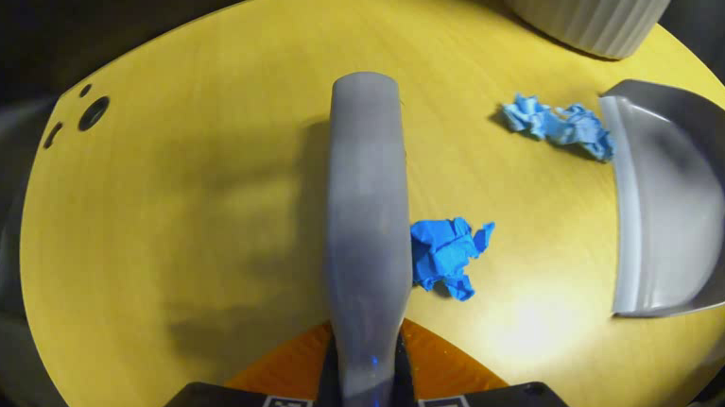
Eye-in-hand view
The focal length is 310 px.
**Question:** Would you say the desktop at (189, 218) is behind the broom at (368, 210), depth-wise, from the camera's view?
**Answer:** Yes.

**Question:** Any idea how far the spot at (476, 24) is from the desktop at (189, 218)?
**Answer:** Approximately 32.0 centimeters.

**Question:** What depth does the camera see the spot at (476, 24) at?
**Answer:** Approximately 23.7 centimeters.

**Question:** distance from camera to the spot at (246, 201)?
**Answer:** Approximately 17.8 centimeters.

